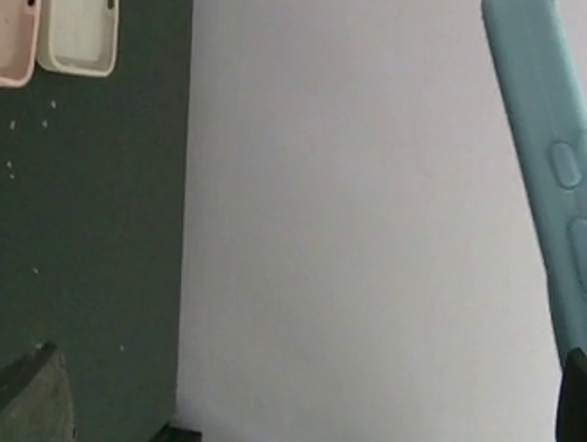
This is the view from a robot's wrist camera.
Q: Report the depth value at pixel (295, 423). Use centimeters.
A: 70.4 cm
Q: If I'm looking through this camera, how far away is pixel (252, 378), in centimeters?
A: 70.7 cm
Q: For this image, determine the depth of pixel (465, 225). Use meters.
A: 0.650 m
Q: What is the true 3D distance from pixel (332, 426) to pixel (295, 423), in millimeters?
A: 37 mm
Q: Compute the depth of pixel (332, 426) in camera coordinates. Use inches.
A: 27.4 in
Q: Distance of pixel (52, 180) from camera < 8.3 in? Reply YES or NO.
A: NO
